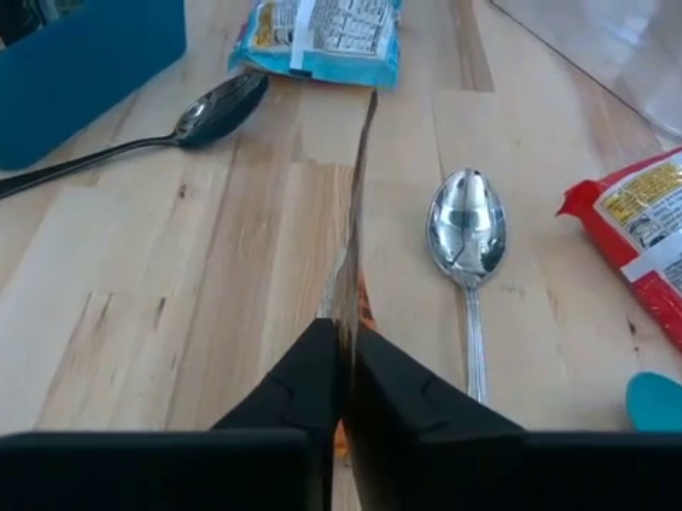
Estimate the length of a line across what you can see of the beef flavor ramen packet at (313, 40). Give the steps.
Real size ≈ 10.8 cm
Edges: (239, 37), (398, 44)
Size in pixels = sqrt((398 - 239)^2 + (44 - 37)^2) = 159 px
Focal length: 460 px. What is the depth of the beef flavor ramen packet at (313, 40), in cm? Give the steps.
Distance from the camera = focal length * real size / size in pixels = 460 * 10.8 / 159 = 31.2 cm
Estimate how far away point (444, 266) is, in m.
0.220
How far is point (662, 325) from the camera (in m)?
0.204
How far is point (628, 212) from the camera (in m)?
0.208
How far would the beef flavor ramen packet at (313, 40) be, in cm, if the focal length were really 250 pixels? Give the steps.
Distance from the camera = focal length * real size / size in pixels = 250 * 10.8 / 159 = 17.0 cm
